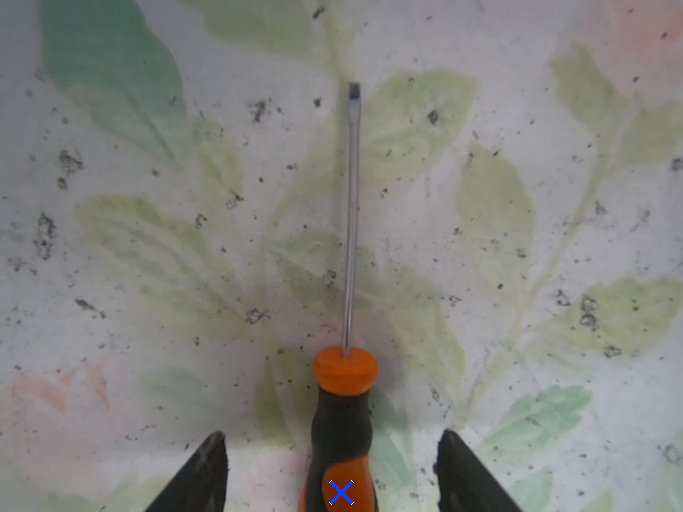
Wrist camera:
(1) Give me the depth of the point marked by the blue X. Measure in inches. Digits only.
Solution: 3.8
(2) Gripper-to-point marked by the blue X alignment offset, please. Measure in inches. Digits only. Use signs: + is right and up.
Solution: [0.1, -0.5]
